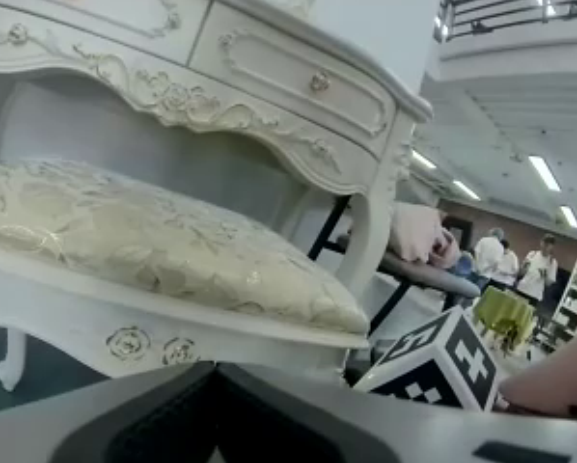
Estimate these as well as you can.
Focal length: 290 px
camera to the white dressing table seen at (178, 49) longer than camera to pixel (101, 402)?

yes

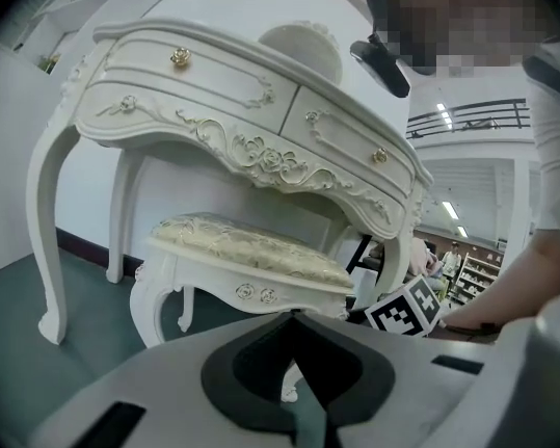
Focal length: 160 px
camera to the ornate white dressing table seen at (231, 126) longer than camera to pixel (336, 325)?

yes

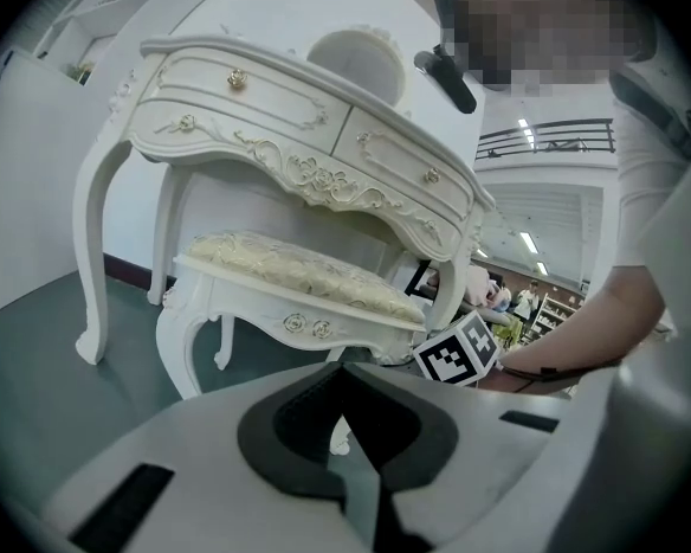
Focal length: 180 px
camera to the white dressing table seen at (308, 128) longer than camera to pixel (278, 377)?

yes

